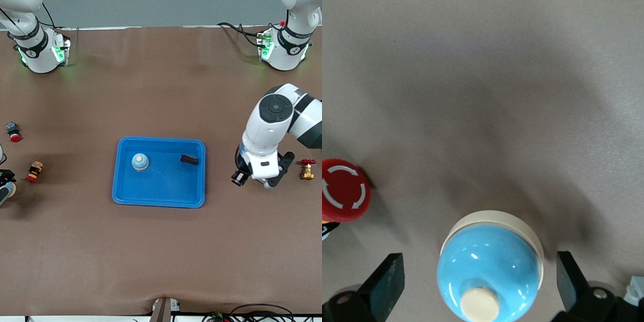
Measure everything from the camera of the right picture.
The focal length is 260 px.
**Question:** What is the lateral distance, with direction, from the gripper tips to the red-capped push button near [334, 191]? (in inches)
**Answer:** 3 in left.

